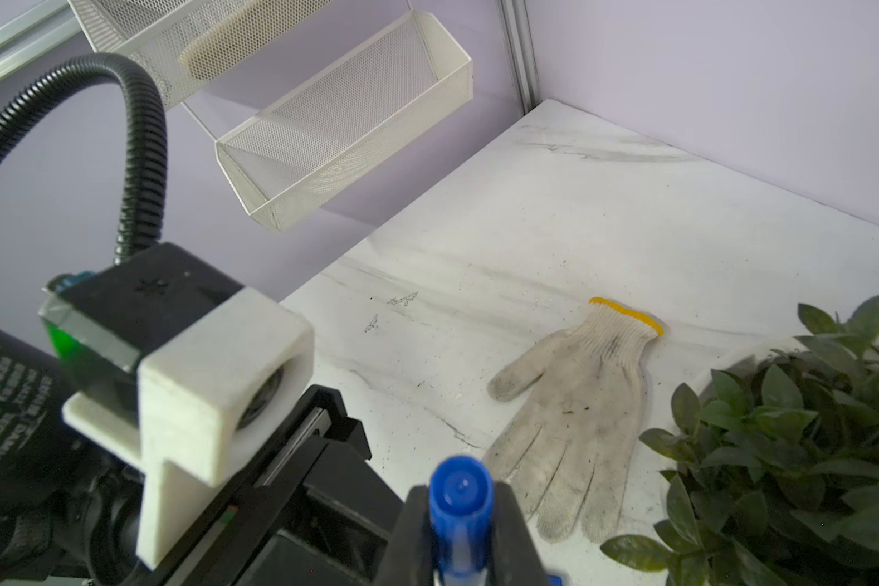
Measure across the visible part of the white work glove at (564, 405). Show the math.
Physical size ≈ 21.5 cm
Endpoints: (536, 526), (590, 299)
Size in pixels = sqrt((590 - 536)^2 + (526 - 299)^2) = 233 px
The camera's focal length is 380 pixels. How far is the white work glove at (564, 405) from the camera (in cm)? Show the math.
Depth = focal length * physical size / size in pixels = 380 * 21.5 / 233 = 35.1 cm
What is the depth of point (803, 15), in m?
0.32
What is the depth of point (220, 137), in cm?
49.5
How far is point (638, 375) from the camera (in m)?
0.35
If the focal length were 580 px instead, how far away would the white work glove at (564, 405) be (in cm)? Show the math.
Depth = focal length * physical size / size in pixels = 580 * 21.5 / 233 = 53.5 cm
